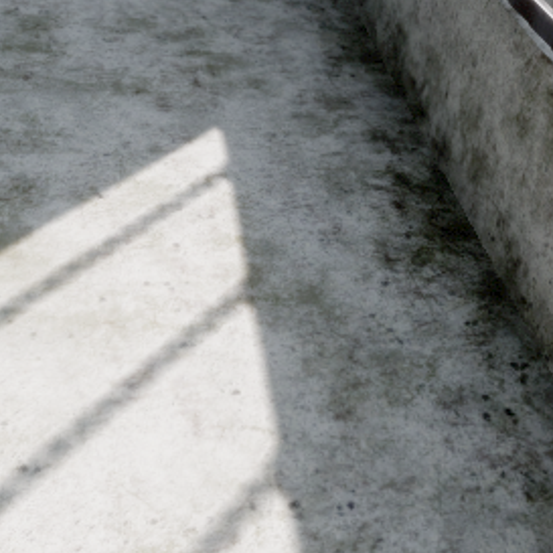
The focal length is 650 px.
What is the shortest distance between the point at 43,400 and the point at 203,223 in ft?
3.06

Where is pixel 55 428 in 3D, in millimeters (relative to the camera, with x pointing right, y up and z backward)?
(-629, -439, -1918)

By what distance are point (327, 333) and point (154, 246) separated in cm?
74

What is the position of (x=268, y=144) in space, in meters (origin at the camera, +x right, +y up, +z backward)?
(-0.03, 0.61, -3.02)

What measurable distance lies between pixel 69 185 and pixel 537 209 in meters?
1.82

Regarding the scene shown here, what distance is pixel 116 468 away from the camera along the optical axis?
6.05 ft

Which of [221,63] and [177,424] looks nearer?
[177,424]

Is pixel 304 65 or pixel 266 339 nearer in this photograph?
pixel 266 339

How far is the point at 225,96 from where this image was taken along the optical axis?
10.8 ft

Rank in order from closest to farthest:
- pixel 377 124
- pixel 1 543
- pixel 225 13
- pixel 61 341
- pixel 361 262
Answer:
pixel 1 543 < pixel 61 341 < pixel 361 262 < pixel 377 124 < pixel 225 13

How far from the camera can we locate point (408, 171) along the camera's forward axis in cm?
298

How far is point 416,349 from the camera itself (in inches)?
87.8

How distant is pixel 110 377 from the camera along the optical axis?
2.05 meters

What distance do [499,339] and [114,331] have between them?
135 cm

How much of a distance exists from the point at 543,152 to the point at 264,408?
1.29m

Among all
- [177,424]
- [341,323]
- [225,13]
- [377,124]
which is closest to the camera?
[177,424]

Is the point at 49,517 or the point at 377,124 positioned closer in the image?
the point at 49,517

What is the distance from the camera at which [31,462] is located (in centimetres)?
184

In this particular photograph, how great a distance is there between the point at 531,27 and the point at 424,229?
0.87 metres

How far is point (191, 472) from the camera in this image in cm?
185

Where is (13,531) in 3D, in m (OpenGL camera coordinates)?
(-0.66, -0.65, -1.70)

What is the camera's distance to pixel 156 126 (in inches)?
120

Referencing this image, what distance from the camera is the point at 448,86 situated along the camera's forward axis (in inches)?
114
